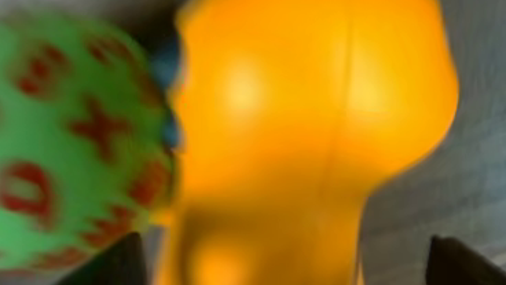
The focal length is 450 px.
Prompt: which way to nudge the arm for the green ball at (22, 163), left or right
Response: I'm going with left.

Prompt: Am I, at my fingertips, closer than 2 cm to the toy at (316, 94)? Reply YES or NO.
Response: NO

